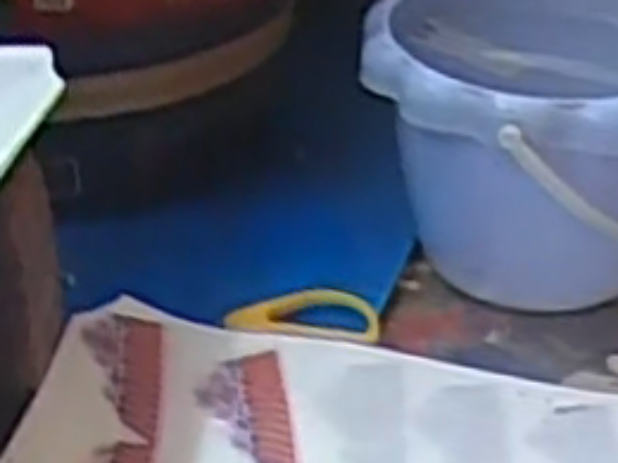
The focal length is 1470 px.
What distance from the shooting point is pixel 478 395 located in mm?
578

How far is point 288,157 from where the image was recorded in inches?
27.93

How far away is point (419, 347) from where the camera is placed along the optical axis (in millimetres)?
609

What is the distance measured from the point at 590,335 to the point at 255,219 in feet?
0.578

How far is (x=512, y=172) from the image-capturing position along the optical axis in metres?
0.569

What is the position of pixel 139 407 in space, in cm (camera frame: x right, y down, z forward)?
(-6.4, 6.6, 55.7)

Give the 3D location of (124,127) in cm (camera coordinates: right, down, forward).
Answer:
(-7.9, -4.5, 64.9)

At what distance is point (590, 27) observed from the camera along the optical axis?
0.682 metres

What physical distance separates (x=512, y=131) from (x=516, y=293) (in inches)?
4.14

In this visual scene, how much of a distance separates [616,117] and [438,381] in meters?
0.126

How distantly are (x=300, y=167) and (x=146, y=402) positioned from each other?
18.7 centimetres

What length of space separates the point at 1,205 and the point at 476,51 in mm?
266

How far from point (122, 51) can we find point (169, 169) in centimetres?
8.3

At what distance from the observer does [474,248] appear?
62.7 centimetres

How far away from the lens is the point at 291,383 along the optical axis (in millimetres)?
580

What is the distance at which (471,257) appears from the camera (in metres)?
0.633

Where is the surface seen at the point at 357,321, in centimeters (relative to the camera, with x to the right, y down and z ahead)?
(2.0, 3.7, 60.6)

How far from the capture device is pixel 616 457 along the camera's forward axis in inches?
21.80
